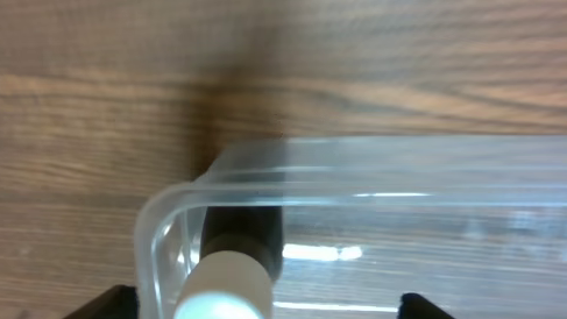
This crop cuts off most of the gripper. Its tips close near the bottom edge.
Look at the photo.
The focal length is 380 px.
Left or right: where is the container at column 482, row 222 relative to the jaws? Right.
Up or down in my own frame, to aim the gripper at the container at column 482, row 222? Down.
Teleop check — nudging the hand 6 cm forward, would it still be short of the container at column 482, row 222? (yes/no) Yes.
